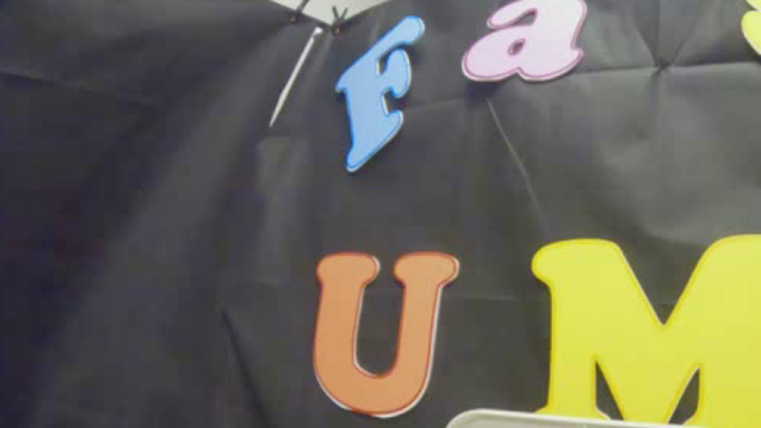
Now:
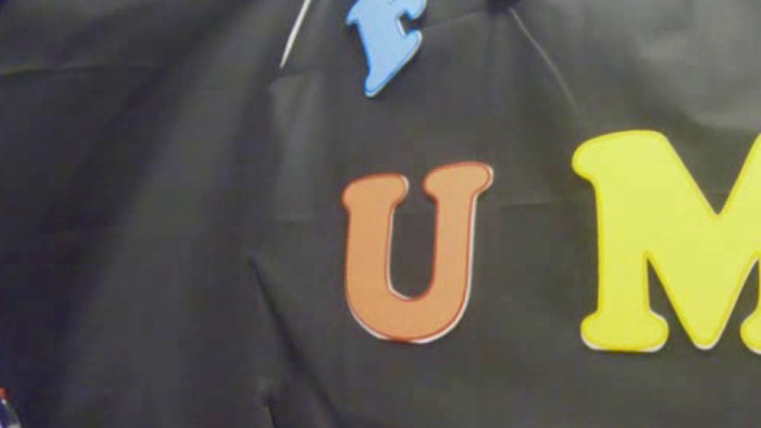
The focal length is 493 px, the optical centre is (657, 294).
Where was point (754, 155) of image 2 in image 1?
[700, 270]
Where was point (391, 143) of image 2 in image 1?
[366, 222]
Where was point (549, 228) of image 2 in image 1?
[507, 324]
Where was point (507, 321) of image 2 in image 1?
[463, 406]
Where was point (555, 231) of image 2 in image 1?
[513, 327]
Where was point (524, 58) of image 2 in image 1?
[496, 153]
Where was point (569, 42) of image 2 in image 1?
[538, 142]
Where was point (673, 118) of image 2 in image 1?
[628, 228]
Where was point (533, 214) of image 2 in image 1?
[494, 309]
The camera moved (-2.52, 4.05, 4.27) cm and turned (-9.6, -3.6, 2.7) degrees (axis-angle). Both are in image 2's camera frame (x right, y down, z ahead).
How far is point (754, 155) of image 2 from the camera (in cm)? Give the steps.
Same point in image 1: (700, 270)
Lens distortion: too large to triangulate
Depth by eye ~ 53.9 cm
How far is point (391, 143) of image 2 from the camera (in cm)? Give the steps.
Same point in image 1: (366, 222)
Lens distortion: too large to triangulate
Depth by eye ~ 70.7 cm
